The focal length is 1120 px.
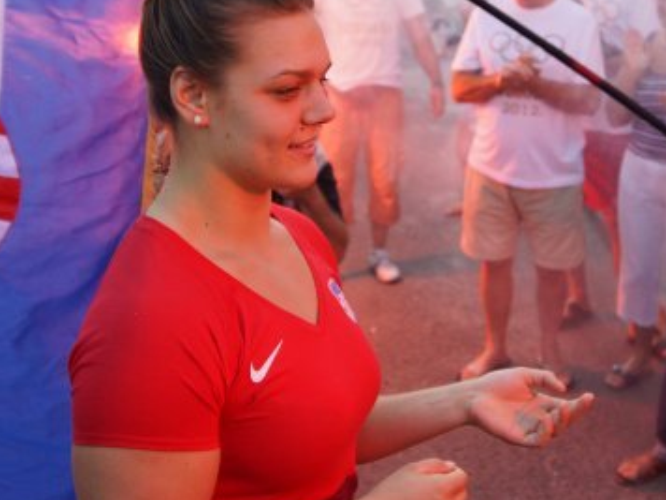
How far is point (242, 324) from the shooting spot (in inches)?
63.6

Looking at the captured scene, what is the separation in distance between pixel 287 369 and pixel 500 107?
384cm

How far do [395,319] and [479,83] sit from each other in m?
1.63

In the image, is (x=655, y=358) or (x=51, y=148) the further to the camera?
(x=655, y=358)

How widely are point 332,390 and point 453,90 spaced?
3953 mm

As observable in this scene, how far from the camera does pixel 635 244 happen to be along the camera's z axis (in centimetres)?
528

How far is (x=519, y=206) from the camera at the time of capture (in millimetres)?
5367

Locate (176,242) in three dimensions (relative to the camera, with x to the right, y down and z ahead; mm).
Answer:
(-222, -11, 1646)

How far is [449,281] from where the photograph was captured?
692 centimetres

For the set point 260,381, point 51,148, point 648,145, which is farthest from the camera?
point 648,145

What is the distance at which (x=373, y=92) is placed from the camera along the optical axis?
22.4ft

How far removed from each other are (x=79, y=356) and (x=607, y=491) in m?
3.26

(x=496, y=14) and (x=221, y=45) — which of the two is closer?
(x=221, y=45)

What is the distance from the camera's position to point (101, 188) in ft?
7.89

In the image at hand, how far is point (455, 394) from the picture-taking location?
2.04 m

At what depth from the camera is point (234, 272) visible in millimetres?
1676

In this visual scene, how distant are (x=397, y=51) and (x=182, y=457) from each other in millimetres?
5511

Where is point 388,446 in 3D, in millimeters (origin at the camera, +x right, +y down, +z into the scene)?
(103, 360, 2049)

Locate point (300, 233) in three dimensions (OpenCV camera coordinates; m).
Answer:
(-0.06, -0.03, 2.01)

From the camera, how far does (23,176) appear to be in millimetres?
2352

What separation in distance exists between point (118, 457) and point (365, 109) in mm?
5505

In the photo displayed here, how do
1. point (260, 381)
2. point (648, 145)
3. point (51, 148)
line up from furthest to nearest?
point (648, 145)
point (51, 148)
point (260, 381)
